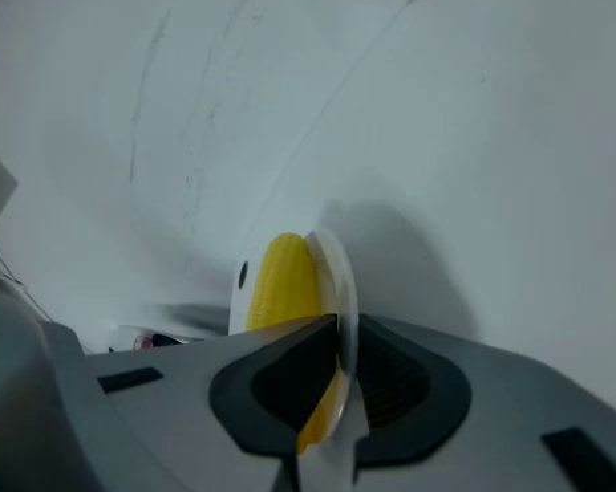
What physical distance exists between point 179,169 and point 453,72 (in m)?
0.484

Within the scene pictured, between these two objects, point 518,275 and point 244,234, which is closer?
point 518,275

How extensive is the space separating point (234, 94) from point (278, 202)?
210 millimetres

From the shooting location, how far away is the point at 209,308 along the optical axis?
0.885 meters

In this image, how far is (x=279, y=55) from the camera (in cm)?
24.1

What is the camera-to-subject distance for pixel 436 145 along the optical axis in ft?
0.330

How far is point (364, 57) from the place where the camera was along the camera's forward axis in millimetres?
231

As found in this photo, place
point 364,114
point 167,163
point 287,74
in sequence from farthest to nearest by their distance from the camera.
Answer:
point 167,163 > point 287,74 > point 364,114

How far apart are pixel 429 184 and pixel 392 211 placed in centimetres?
3.1

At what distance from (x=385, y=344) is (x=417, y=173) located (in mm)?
103

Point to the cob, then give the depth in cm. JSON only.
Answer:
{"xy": [279, 283], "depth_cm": 14.3}

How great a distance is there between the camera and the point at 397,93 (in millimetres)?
145

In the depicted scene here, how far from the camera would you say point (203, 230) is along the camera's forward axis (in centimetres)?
52.4

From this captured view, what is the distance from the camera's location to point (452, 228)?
0.280 feet

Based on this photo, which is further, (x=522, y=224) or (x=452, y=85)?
(x=452, y=85)

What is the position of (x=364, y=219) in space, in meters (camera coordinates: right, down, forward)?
(0.043, -0.020, 0.149)

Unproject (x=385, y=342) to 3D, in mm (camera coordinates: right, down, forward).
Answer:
(32, 43, 79)

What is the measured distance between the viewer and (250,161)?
1.273 ft
